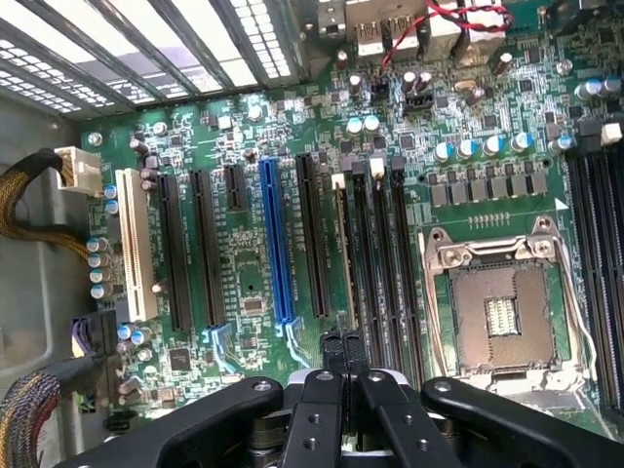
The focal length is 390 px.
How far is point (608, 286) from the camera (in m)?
0.20
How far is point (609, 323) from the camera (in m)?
0.20
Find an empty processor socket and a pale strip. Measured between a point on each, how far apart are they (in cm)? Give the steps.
Empty processor socket: at (499, 313), depth ≈ 20.5 cm
Pale strip: at (346, 254), depth ≈ 21.2 cm
Offset across the image ≈ 8.7 cm
Depth offset = 21.2 - 20.5 = 0.7 cm
Distance = sqrt(offset across the image^2 + depth offset^2) = sqrt(8.7^2 + 0.7^2) = 8.7 cm
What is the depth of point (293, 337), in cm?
20.3
